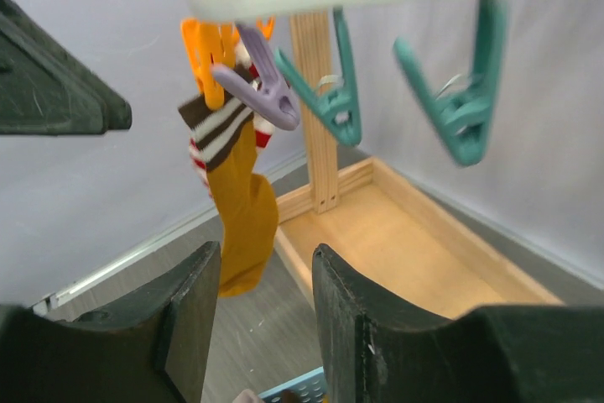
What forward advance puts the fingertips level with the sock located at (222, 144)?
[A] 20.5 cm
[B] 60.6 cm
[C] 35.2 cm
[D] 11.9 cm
[D] 11.9 cm
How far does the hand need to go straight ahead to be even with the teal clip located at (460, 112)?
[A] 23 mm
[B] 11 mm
[A] 23 mm
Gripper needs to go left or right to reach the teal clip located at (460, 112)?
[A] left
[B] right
[B] right
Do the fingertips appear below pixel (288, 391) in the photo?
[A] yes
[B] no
[B] no
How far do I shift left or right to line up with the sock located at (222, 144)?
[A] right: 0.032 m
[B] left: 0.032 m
[B] left: 0.032 m
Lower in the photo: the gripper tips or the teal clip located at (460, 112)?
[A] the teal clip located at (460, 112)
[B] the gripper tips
[B] the gripper tips
